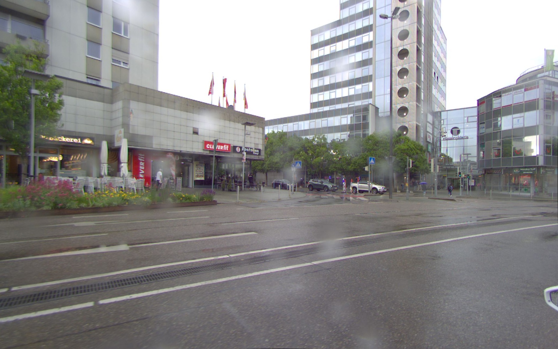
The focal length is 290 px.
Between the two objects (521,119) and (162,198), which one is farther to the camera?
(521,119)

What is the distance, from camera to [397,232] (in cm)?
760

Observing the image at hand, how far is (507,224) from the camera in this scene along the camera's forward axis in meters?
9.31

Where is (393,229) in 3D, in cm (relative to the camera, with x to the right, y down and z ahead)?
(313, 143, 800)

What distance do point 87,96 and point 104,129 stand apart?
2511 millimetres

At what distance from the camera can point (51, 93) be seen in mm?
18675

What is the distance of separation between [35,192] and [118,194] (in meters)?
2.48

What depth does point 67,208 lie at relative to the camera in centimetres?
991

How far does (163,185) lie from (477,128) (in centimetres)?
5653

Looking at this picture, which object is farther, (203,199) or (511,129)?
(511,129)

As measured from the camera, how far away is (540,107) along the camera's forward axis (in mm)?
41503

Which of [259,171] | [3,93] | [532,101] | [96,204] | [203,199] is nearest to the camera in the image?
[96,204]

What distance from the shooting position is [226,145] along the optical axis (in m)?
28.5

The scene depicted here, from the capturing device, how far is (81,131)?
2133 cm

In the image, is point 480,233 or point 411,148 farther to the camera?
point 411,148

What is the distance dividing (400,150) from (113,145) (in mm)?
40041

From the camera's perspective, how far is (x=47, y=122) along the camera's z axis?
16535 millimetres

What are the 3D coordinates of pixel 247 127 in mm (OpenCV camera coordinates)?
(-3645, -5091, 30877)

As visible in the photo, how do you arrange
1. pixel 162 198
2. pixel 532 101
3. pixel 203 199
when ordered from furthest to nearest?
1. pixel 532 101
2. pixel 203 199
3. pixel 162 198

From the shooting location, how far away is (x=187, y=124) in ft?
83.0

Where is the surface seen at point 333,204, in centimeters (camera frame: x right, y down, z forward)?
(267, 137, 1458)

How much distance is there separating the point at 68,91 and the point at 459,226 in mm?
25124

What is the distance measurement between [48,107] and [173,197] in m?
10.8
